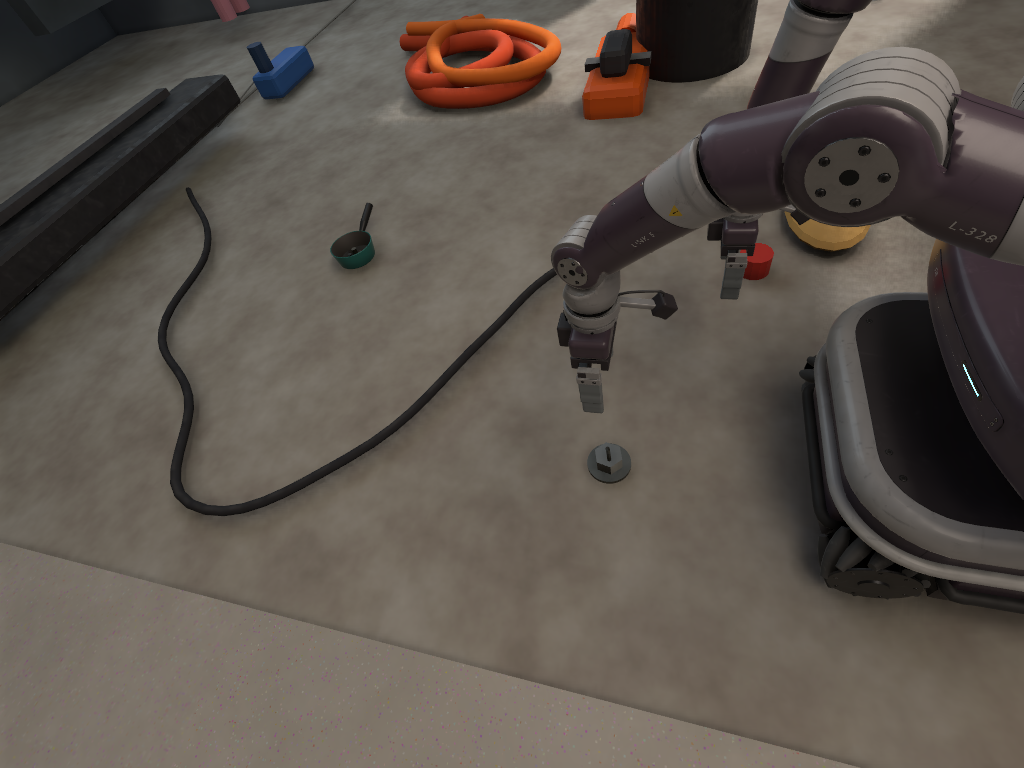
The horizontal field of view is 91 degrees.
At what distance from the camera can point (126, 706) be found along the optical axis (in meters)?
0.83

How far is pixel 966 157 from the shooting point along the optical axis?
11.66 inches

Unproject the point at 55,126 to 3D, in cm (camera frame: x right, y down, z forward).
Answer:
(-255.7, -144.2, 283.5)

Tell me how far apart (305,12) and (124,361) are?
10.025 feet

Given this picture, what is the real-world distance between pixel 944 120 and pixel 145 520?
53.18 inches

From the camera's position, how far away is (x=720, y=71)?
68.71 inches

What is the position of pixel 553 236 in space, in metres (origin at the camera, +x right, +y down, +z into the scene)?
(0.114, -0.404, 1.385)

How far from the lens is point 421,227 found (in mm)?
1533

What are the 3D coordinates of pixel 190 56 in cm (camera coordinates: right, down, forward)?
(-202.7, -206.5, 319.1)

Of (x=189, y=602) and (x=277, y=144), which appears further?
(x=277, y=144)

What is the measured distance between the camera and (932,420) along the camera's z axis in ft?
2.04

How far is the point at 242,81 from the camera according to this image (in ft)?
8.85

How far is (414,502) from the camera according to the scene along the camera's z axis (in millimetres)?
968

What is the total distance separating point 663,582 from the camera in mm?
798

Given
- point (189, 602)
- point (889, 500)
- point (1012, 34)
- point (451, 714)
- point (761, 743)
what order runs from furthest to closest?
point (1012, 34), point (189, 602), point (451, 714), point (761, 743), point (889, 500)

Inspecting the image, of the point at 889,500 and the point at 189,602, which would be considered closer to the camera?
the point at 889,500

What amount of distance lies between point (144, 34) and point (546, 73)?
366.8 centimetres

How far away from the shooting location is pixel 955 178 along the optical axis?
0.989 feet

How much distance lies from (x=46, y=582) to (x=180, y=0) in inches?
170.55

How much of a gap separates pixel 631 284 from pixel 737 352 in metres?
0.30

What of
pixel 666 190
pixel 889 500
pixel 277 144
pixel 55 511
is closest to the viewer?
pixel 666 190

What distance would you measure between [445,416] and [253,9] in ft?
13.18

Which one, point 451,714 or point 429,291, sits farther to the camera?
point 429,291
